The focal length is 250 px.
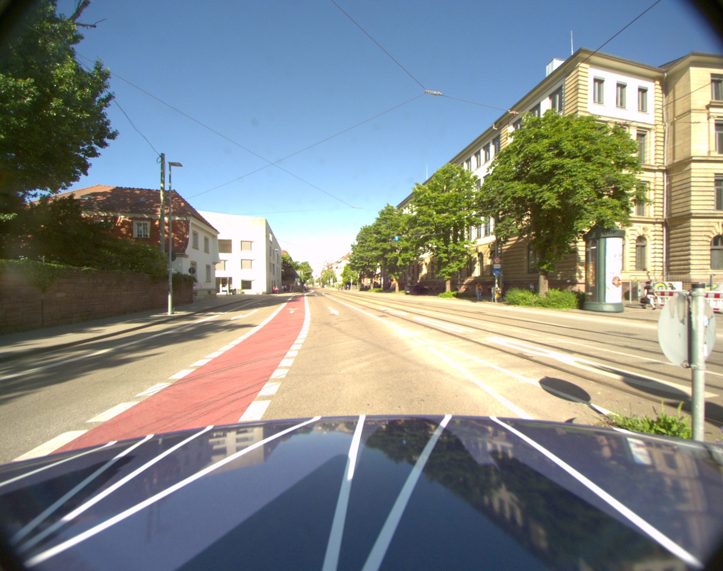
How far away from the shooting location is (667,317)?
12093mm

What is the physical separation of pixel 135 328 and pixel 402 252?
35.8 m

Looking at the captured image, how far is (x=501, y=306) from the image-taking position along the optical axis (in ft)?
63.6

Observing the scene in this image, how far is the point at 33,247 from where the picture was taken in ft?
37.4

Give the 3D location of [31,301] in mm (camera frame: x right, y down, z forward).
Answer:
(-11986, 478, 9184)

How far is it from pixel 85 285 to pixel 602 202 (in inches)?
1006

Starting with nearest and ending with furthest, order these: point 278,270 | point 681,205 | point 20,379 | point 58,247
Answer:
1. point 20,379
2. point 58,247
3. point 681,205
4. point 278,270

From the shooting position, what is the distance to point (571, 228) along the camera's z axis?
51.1ft

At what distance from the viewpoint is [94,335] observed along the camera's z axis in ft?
30.6

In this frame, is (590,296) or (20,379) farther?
(590,296)

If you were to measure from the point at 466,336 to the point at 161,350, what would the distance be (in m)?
9.05

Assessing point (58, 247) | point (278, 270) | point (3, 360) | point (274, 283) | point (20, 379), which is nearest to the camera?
point (20, 379)

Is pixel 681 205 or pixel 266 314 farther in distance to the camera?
pixel 681 205

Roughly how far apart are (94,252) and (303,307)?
11.8 m

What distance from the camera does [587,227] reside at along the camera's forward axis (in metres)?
16.4

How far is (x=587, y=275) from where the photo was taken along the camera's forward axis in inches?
561

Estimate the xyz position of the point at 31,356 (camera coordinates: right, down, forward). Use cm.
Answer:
(-877, 180, 671)

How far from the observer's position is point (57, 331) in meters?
9.74

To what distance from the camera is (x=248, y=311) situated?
17.3 meters

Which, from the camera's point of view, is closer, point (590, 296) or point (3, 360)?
point (3, 360)

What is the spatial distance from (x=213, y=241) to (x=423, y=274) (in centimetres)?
3347

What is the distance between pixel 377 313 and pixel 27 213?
18.2 meters

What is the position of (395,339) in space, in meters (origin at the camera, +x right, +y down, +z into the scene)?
(0.99, 1.58, 7.85)
